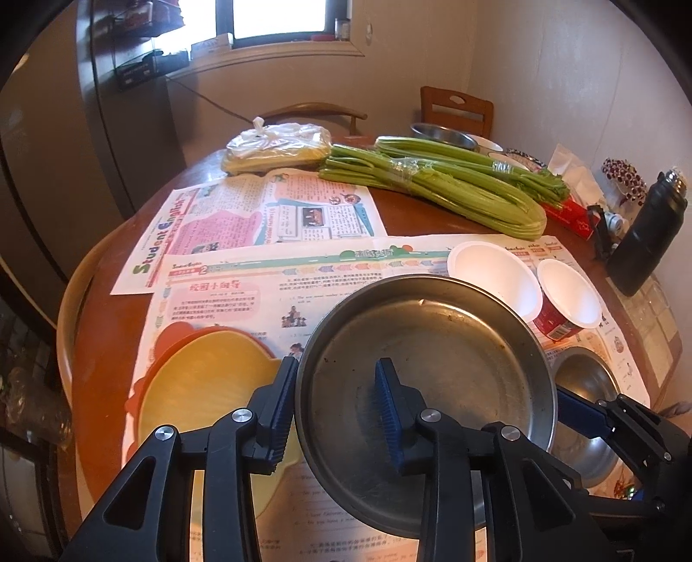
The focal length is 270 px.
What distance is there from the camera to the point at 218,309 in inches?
10.04

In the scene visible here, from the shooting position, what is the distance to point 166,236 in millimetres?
332

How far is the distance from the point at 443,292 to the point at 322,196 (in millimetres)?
306

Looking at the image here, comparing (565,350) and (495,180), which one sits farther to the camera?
(495,180)

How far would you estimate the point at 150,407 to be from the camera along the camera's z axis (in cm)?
16.1

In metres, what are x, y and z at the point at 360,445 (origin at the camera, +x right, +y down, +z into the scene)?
(0.009, 0.071, 0.113)

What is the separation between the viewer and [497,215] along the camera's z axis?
349 millimetres

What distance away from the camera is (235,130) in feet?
3.392

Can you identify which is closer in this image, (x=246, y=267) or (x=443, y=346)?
(x=443, y=346)

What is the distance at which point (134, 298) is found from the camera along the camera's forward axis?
10.14 inches

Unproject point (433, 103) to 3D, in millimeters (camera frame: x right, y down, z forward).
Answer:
(416, -870, 922)

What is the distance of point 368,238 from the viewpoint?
1.089ft

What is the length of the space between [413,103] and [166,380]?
1502mm

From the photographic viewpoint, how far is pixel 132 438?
0.524 ft

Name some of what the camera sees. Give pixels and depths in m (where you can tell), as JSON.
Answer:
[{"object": "yellow plastic plate", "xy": [203, 389], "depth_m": 0.183}, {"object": "black flask", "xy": [649, 234]}, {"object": "shallow round stainless-steel pan", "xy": [426, 389]}, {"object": "orange plate", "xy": [173, 342], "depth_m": 0.194}, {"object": "newspaper sheets", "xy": [242, 277], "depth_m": 0.282}, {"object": "newspaper-covered round wooden table", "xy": [402, 216], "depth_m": 0.374}]

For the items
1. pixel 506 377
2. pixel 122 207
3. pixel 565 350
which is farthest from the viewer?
pixel 122 207

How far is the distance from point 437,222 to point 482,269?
132 millimetres

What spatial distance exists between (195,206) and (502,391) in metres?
0.464
